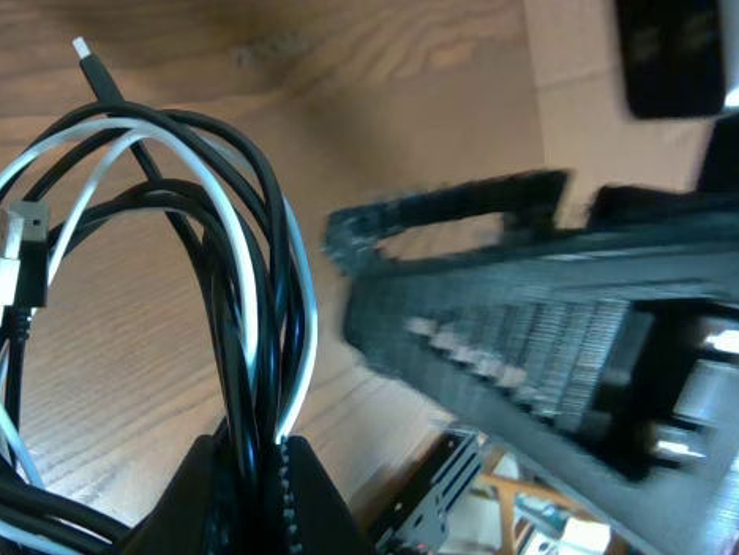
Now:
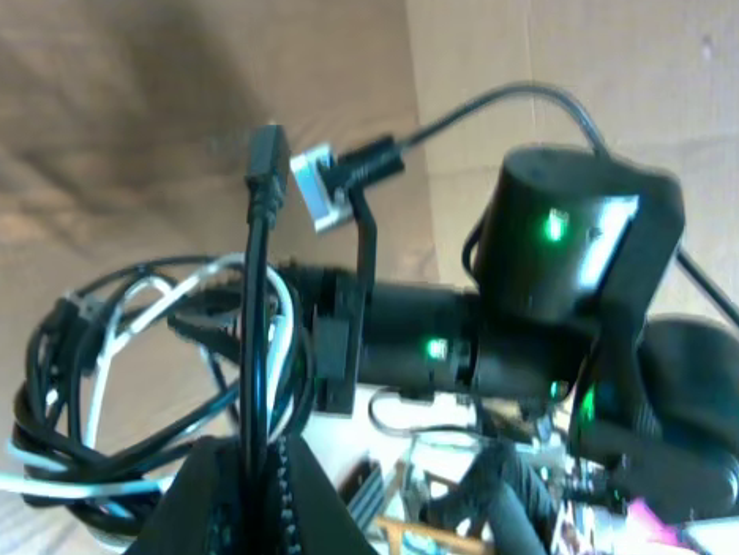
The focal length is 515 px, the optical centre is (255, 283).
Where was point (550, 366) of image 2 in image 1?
moved
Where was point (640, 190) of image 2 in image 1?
moved
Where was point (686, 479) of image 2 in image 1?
moved
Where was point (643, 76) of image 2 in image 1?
out of view
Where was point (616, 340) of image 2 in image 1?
moved
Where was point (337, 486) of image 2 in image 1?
[420, 452]
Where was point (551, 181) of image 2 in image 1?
moved
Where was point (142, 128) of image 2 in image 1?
[151, 39]
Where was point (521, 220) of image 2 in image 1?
moved
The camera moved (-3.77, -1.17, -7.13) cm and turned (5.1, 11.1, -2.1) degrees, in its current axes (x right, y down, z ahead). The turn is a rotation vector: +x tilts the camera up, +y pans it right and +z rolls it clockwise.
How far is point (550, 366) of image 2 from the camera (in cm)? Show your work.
Same point in image 1: it moved, so can't triangulate
Estimated depth ≈ 23.9 cm
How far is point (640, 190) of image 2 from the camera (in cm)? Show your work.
Same point in image 1: it moved, so can't triangulate
Estimated depth ≈ 20.1 cm
